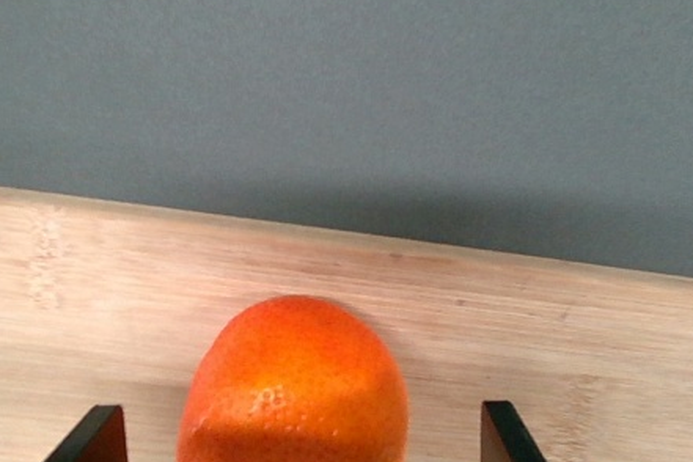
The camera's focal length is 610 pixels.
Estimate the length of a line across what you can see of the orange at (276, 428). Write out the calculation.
Physical span ≈ 5.9 cm
Endpoints: (183, 415), (404, 446)
Span in the image = √((404 − 183)² + (446 − 415)²) = 223 px
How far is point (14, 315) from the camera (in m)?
0.20
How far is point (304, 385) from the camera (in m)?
0.15
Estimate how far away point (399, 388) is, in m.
0.17
